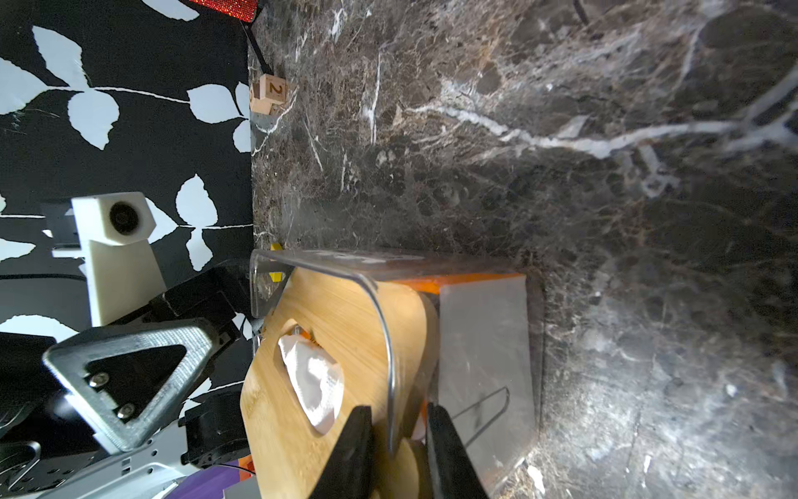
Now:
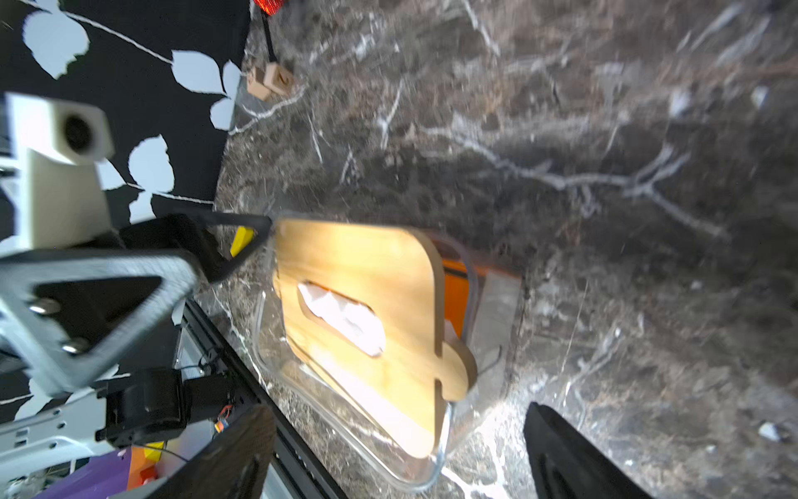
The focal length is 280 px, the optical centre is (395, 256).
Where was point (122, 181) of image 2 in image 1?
[175, 224]
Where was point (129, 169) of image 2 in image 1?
[178, 213]
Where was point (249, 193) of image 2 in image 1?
[275, 213]
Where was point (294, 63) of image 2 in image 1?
[284, 66]
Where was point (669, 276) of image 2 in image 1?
out of view
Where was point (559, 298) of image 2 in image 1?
[619, 329]
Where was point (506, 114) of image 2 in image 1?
[507, 60]
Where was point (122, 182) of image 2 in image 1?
[175, 225]
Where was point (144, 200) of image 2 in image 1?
[196, 236]
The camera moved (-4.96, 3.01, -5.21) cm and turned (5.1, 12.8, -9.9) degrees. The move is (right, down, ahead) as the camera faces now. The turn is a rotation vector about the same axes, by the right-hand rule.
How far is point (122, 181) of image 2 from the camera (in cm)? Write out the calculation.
In image 1: (175, 224)
Lens distortion: small
With the camera's turn undone = (175, 224) rotated by (-5.1, -12.8, 9.9) degrees = (64, 193)
Disparity in x = 64 − 122 = -58 px
Pixels from centre = 64 − 395 = -331 px
Depth = (focal length × move right − pixels from centre × move ahead) ÷ disparity = (280 × (-4.96) − (-331) × (-5.21)) ÷ (-58) = (-1388.8 − 1724.51) ÷ (-58) = -3113.31 ÷ (-58) = 53.7 cm
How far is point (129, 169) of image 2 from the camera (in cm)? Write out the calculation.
In image 1: (178, 213)
Lens distortion: small
With the camera's turn undone = (178, 213) rotated by (-5.1, -12.8, 9.9) degrees = (73, 181)
Disparity in x = 73 − 129 = -56 px
Pixels from centre = 73 − 395 = -322 px
Depth = (focal length × move right − pixels from centre × move ahead) ÷ disparity = (280 × (-4.96) − (-322) × (-5.21)) ÷ (-56) = (-1388.8 − 1677.62) ÷ (-56) = -3066.42 ÷ (-56) = 54.8 cm
